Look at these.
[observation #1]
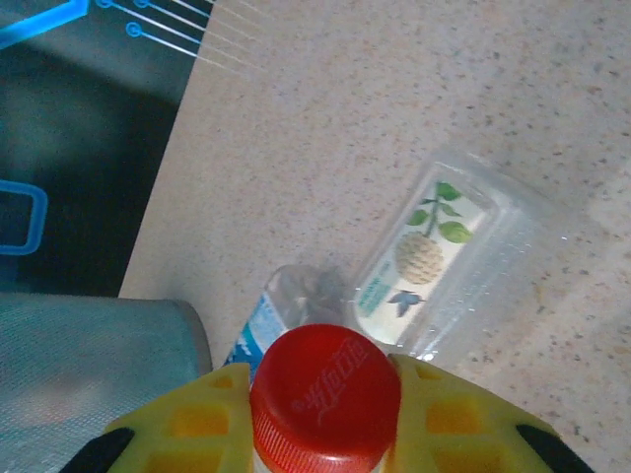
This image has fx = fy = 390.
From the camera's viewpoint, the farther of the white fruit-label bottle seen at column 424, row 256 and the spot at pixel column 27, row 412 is the spot at pixel column 27, row 412.
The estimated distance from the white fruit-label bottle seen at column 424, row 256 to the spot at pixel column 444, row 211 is twenty millimetres.
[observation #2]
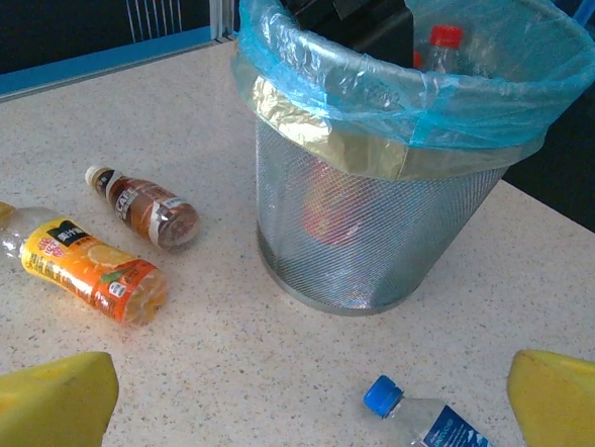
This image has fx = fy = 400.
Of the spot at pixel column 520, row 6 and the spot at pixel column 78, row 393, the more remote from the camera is the spot at pixel column 520, row 6.
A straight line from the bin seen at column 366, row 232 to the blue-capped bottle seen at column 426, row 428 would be one hundred sixty millimetres long.
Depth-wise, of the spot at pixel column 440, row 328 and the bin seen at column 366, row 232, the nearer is the bin seen at column 366, row 232.
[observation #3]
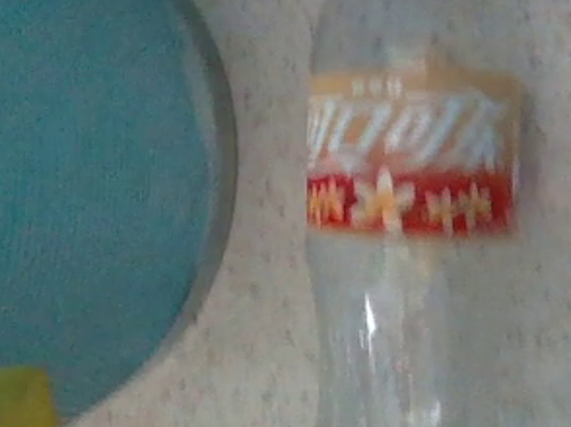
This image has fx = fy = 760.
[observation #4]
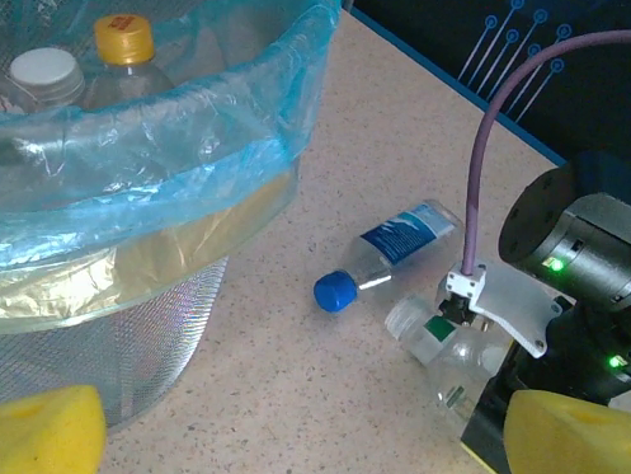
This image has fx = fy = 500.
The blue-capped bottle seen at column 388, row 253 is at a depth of four hundred fifteen millimetres.
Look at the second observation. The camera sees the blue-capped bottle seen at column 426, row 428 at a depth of three hundred four millimetres.
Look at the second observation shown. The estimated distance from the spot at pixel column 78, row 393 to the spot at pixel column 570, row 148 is six hundred fifty-two millimetres.
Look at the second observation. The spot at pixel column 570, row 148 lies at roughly five hundred forty-eight millimetres from the camera.
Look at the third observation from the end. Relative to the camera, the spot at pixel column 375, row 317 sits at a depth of four hundred thirty-one millimetres.
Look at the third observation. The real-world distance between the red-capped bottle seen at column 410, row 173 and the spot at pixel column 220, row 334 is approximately one hundred twenty-five millimetres.
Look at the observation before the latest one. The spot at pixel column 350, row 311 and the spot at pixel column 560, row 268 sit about sixty-eight millimetres from each other.
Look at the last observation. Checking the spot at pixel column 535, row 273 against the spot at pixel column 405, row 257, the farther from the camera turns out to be the spot at pixel column 405, row 257.
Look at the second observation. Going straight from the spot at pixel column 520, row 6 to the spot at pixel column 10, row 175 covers five hundred ninety-eight millimetres.
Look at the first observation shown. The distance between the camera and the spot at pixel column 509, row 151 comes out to one hundred ninety-five millimetres.
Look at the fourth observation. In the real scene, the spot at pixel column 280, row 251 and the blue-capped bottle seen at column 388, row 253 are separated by one hundred three millimetres, point to point.
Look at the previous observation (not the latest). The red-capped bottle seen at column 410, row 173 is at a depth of one hundred ninety-six millimetres.
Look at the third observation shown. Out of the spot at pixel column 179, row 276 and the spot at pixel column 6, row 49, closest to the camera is the spot at pixel column 6, row 49.
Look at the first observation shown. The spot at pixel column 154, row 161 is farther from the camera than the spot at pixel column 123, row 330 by two hundred eighteen millimetres.
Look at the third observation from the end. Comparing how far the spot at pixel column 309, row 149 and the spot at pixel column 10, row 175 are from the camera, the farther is the spot at pixel column 10, row 175.
